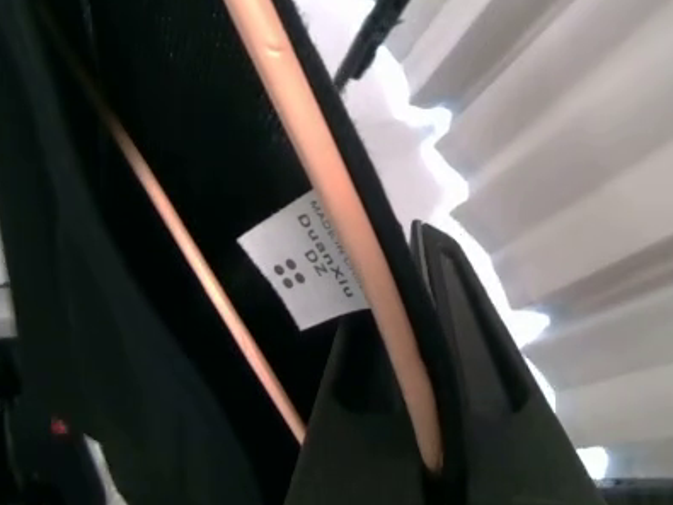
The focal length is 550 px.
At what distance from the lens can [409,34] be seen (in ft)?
4.678

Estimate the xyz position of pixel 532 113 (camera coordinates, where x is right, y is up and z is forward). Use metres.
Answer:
(0.420, 0.298, 1.162)

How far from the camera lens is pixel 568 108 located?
1072 mm

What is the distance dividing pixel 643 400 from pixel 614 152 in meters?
0.506

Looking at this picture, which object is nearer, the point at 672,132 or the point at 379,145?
the point at 672,132

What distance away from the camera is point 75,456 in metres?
0.776

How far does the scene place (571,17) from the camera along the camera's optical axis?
1.034 meters

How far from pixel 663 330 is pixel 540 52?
1.976 feet

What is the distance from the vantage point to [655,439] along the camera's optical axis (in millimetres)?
1088

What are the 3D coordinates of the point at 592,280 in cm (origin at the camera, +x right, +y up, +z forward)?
(53.9, -5.9, 113.5)

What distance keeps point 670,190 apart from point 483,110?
48.5 centimetres

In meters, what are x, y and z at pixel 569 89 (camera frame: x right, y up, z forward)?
(0.462, 0.322, 1.068)

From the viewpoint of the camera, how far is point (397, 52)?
58.37 inches

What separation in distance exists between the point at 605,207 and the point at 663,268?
0.511 ft

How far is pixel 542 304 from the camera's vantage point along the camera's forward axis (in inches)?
49.59

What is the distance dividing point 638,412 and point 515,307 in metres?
0.347

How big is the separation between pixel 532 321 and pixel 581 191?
35.0cm

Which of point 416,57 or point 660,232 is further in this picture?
point 416,57

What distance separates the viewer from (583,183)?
108.1 cm

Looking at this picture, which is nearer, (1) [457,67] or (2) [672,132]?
(2) [672,132]

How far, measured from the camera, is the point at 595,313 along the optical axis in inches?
44.85
